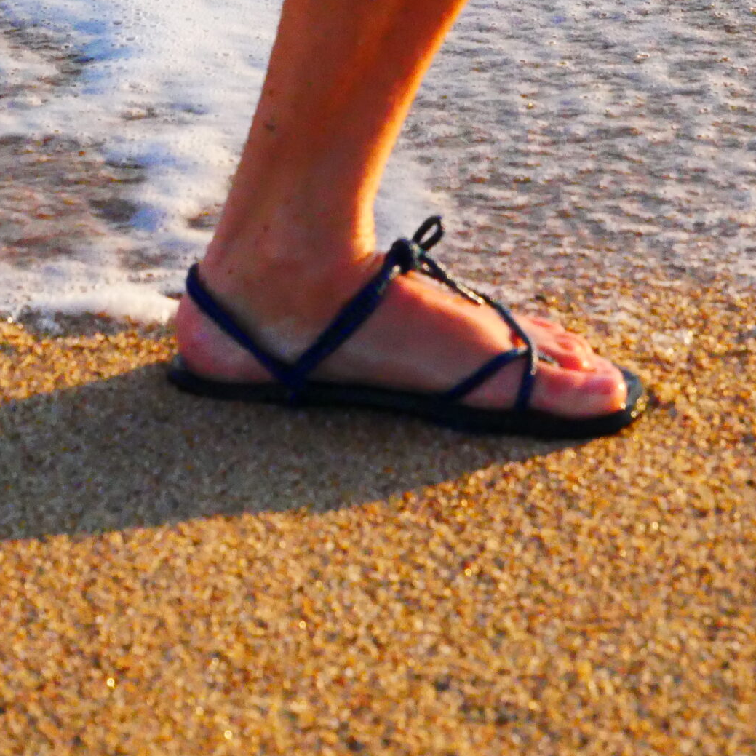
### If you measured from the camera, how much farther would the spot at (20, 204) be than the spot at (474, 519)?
approx. 0.39m

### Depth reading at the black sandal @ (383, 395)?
approx. 1.59m

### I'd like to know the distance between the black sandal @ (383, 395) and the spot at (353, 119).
approx. 0.16m

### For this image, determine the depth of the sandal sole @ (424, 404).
approx. 1.58m

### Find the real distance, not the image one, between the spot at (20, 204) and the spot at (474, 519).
approx. 0.50m

